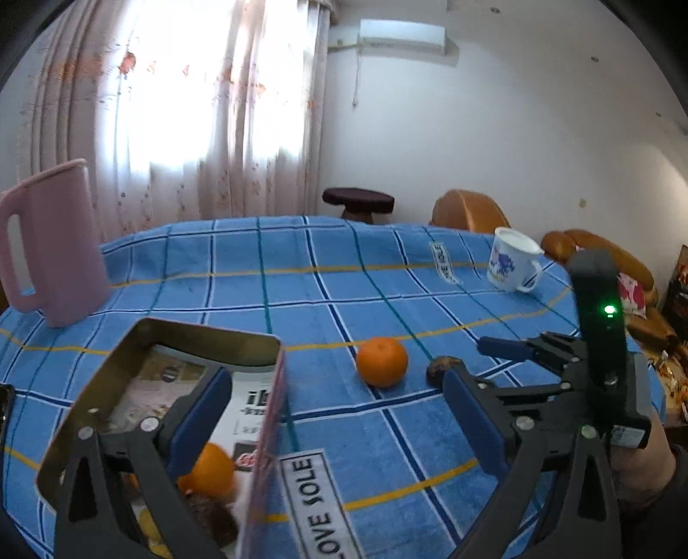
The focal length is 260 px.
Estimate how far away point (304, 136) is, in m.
1.91
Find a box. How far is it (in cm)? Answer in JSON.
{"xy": [206, 340], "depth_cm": 20.7}
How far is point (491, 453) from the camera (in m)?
0.06
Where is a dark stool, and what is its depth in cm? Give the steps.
Location: (357, 202)
Edges: (321, 197), (393, 211)
Size in the image = sqrt((393 - 321)^2 + (211 - 197)^2) = 73 px
Real size: about 59.1 cm
Depth = focal length * real size / size in the image = 260 * 59.1 / 73 = 210.5 cm
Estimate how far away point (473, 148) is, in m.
1.93
